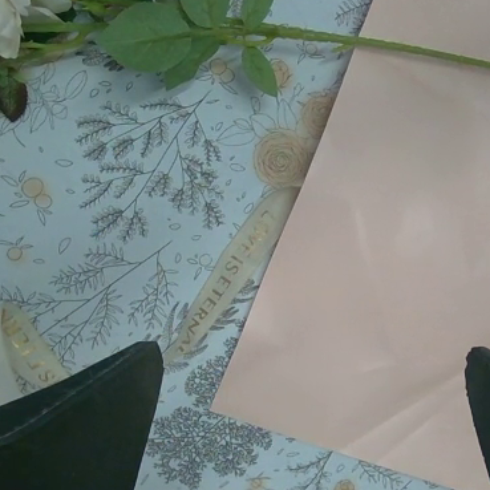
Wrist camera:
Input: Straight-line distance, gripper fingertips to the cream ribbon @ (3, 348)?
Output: 0.241m
